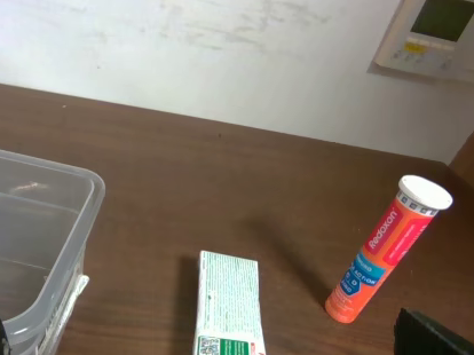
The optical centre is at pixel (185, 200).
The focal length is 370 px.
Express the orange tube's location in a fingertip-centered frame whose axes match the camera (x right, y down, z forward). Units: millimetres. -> (155, -35, 147)
